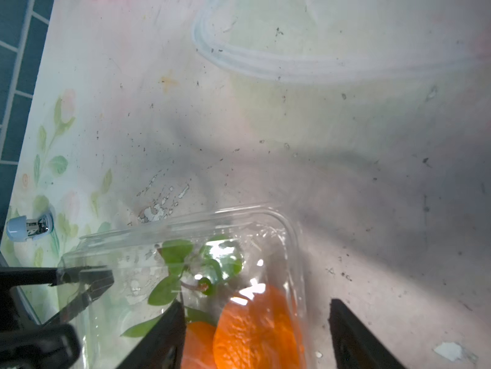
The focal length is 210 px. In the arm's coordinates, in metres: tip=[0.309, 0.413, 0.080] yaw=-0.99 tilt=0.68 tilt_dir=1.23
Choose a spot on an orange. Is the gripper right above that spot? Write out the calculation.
Orange: pixel (254, 342)
Going straight down, the gripper lands at: (291, 269)
Gap right in the picture ≈ -0.008 m
Gap up in the picture ≈ -0.027 m
Picture right, in the arm's axes = (cos(yaw), sin(yaw)) = (cos(-0.99), sin(-0.99)) = (0.549, -0.836)
Picture up, in the arm's axes = (-sin(yaw), cos(yaw)) = (0.836, 0.549)
Move = gap right · picture right + gap up · picture up = -0.008 · (0.549, -0.836) + (-0.027) · (0.836, 0.549) = (-0.027, -0.008) m
Target = tip + move = (0.309, 0.413) + (-0.027, -0.008) = (0.282, 0.405) m
Distance to move = √((-0.027)² + (-0.008)²) = 0.028 m
Lined up (within 0.02 m)? 0.028 ≥ 0.02, so no
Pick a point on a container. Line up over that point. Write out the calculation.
Container: pixel (237, 286)
Going straight down, the gripper lands at: (291, 269)
Gap right in the picture ≈ -0.038 m
Gap up in the picture ≈ -0.014 m
Picture right, in the arm's axes = (cos(yaw), sin(yaw)) = (cos(-0.99), sin(-0.99)) = (0.549, -0.836)
Picture up, in the arm's axes = (-sin(yaw), cos(yaw)) = (0.836, 0.549)
Move = gap right · picture right + gap up · picture up = -0.038 · (0.549, -0.836) + (-0.014) · (0.836, 0.549) = (-0.033, 0.024) m
Target = tip + move = (0.309, 0.413) + (-0.033, 0.024) = (0.276, 0.437) m
Distance to move = √((-0.033)² + 0.024²) = 0.041 m
Lined up before the move (within 0.02 m)? 0.041 ≥ 0.02, so no
